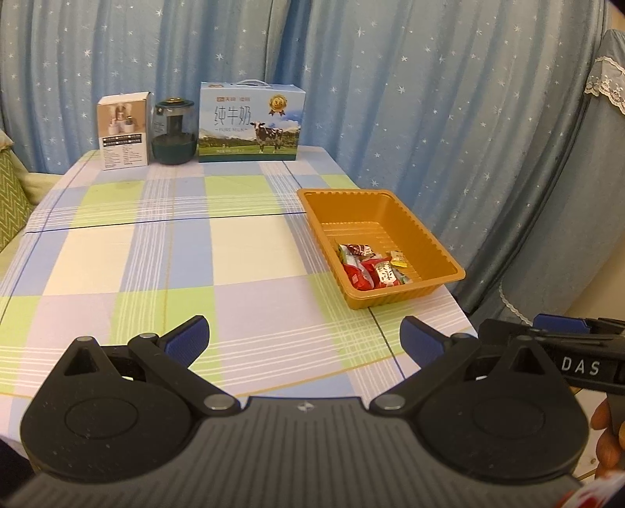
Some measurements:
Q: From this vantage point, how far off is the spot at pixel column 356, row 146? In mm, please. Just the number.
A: 995
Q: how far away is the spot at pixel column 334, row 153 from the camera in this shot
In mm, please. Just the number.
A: 1011
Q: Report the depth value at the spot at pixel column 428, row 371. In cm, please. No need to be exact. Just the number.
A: 7
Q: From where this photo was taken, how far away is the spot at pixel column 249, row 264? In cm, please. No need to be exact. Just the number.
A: 46
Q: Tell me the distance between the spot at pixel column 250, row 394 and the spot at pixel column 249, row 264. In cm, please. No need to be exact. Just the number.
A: 22
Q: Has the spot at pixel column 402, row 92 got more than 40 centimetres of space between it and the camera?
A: yes
